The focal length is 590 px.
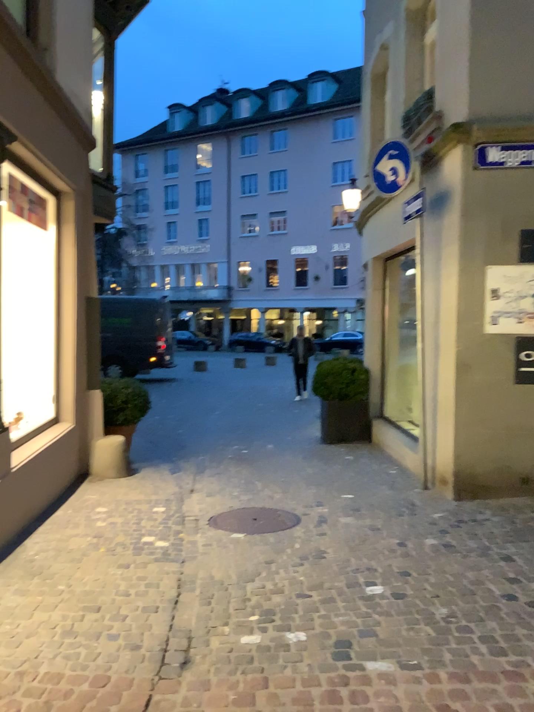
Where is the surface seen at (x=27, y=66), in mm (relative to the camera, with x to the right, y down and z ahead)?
(-1601, -1893, 3949)

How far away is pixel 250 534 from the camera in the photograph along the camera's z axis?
422 centimetres

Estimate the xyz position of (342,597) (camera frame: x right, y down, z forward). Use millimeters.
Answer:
(400, 1312, 3084)

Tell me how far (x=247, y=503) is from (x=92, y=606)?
6.82 ft

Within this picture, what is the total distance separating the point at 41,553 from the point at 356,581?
2015 mm

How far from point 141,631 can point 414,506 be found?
8.67 ft

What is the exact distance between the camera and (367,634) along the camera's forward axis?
2697 mm

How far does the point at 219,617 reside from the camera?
2.93 m

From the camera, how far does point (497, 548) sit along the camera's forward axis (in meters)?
3.77

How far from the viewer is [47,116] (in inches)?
181

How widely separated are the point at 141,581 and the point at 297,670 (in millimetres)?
1277

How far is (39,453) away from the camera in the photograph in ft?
14.9

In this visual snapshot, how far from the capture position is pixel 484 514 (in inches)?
176

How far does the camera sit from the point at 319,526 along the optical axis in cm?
435

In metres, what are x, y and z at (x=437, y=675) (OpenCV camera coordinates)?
(0.69, 1.32, 2.36)

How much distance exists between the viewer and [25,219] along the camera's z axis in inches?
183
